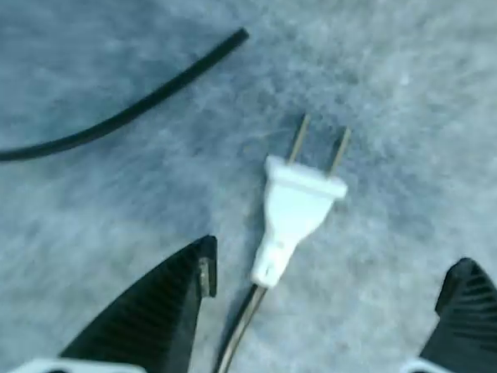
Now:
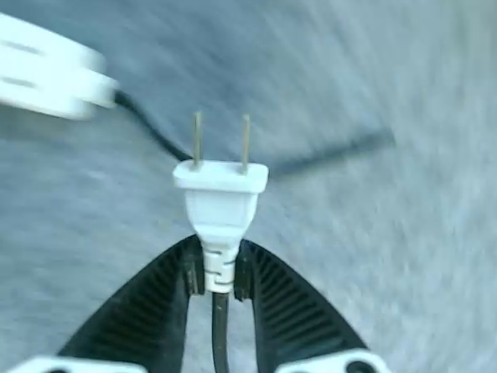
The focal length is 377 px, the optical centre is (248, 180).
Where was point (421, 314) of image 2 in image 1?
[374, 271]
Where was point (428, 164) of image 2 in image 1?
[331, 57]
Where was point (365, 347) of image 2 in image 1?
on the gripper
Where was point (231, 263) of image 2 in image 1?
moved
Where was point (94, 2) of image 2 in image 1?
out of view
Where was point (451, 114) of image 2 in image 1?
out of view
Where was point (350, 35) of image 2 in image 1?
out of view
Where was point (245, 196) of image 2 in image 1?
moved
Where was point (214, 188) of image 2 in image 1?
moved
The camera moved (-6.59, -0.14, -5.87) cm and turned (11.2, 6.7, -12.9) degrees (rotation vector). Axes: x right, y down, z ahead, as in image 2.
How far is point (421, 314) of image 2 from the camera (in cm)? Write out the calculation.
In image 1: (374, 271)
Lens distortion: small
Corrected for the turn = (374, 271) rotated by (-11.2, -6.7, 12.9) degrees = (302, 372)
Disparity in x = 302 - 421 = -119 px
Pixels from centre = 302 - 248 = 54 px
Depth = (focal length · move right - pixels from centre · move ahead) / disparity = (377 · (-6.59) - 54 · (-5.87)) / (-119) = (-2484.43 - (-316.98)) / (-119) = -2167.45 / (-119) = 18.2 cm
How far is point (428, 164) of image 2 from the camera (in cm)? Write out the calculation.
In image 1: (331, 57)
Lens distortion: small
Corrected for the turn = (331, 57) rotated by (-11.2, -6.7, 12.9) degrees = (299, 151)
Disparity in x = 299 - 428 = -129 px
Pixels from centre = 299 - 248 = 51 px
Depth = (focal length · move right - pixels from centre · move ahead) / disparity = (377 · (-6.59) - 51 · (-5.87)) / (-129) = (-2484.43 - (-299.37)) / (-129) = -2185.06 / (-129) = 16.9 cm
